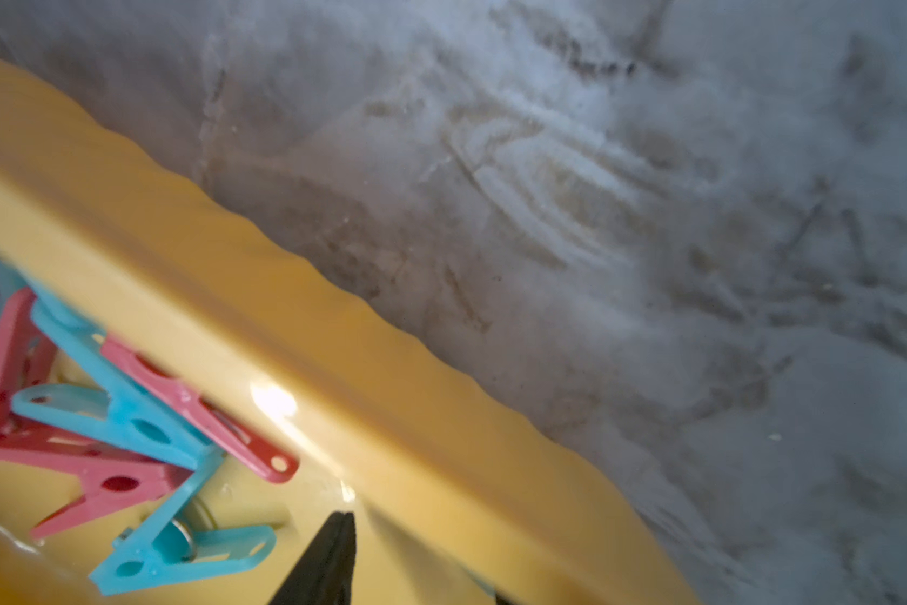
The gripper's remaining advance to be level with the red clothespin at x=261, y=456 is 0.6 centimeters.
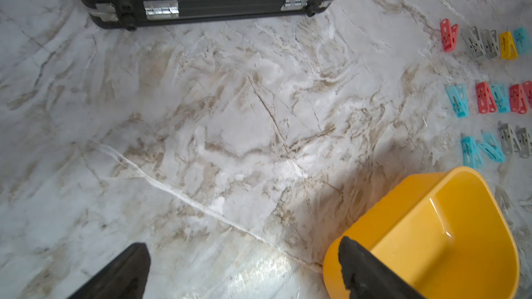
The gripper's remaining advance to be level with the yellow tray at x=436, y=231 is 14.9 centimeters.
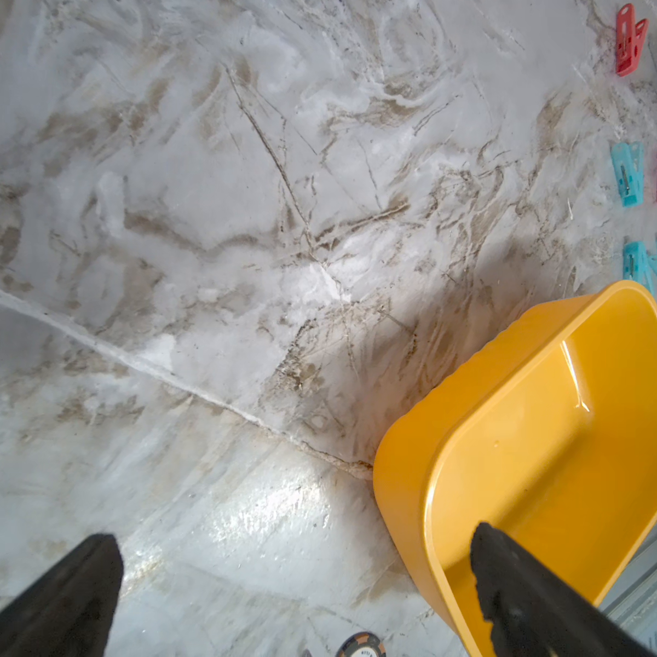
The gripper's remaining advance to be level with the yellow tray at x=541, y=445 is 17.7 centimeters.
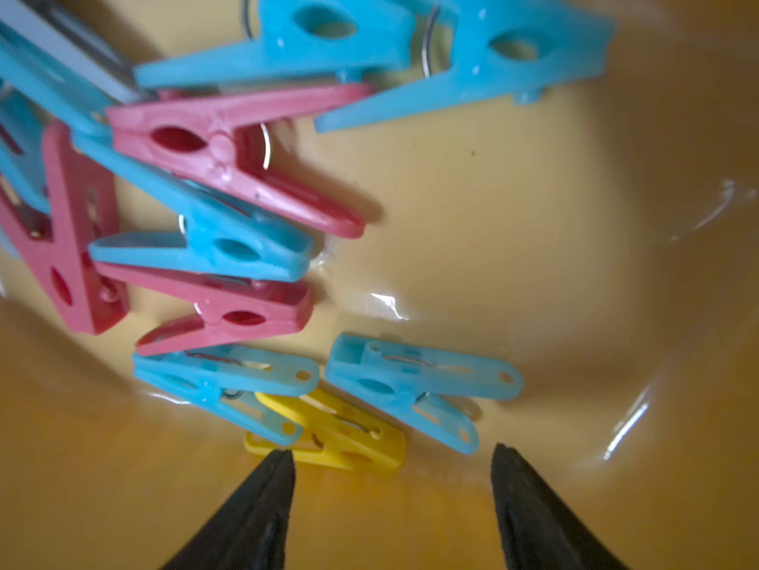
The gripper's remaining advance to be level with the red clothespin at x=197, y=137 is 1.5 centimeters.
